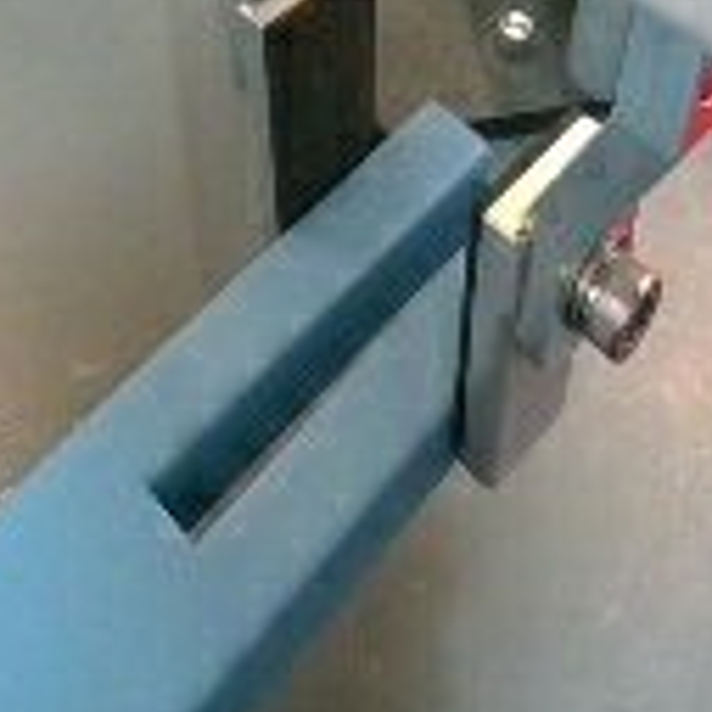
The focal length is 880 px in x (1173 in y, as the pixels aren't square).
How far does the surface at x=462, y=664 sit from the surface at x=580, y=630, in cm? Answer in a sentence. The distance separating the surface at x=580, y=630 and the surface at x=462, y=664 is roughly 2.7cm.
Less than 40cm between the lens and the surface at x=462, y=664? Yes.
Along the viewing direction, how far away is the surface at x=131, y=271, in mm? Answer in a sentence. In camera coordinates, the surface at x=131, y=271 has a depth of 238mm.
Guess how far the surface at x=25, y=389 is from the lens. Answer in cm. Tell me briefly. Measured from the camera, the surface at x=25, y=389 is 21.8cm away.
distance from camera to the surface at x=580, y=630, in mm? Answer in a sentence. The range from the camera to the surface at x=580, y=630 is 188mm.
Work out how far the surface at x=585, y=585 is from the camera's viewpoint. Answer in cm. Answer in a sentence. From where the picture was taken, the surface at x=585, y=585 is about 19.4cm away.
